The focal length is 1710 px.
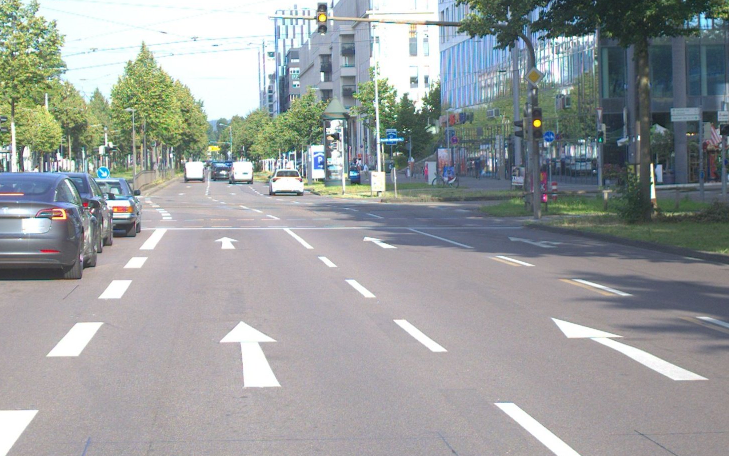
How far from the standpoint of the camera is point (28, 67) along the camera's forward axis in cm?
4789

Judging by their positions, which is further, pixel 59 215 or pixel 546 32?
pixel 546 32

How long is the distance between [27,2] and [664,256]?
2389 cm

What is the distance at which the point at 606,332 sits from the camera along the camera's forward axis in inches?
652

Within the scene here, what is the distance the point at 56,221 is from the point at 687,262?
11.9 metres

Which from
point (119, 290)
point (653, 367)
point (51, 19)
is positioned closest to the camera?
point (653, 367)

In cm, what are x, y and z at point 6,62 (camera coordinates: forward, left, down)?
(4889, 1026, -470)

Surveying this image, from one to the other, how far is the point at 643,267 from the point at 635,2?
39.4 feet

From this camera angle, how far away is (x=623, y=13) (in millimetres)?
38085

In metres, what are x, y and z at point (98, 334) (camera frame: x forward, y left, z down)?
(16.46, 2.56, 1.02)

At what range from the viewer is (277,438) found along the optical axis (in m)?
9.73

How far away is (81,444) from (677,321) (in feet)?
30.8

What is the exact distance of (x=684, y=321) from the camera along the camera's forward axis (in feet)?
58.2

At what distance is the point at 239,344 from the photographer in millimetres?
15624

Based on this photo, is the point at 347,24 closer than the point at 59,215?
No

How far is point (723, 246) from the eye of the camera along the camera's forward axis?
104ft

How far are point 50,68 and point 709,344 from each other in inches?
1384

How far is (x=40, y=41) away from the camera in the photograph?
47863 millimetres

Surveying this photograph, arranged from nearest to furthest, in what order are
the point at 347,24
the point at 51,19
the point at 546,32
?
1. the point at 546,32
2. the point at 347,24
3. the point at 51,19

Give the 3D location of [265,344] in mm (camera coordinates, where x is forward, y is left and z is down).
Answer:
(15416, 891, 1039)

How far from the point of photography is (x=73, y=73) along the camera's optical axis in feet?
159

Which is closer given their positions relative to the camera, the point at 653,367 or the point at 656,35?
the point at 653,367

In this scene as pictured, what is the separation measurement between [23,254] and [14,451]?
12.8 m
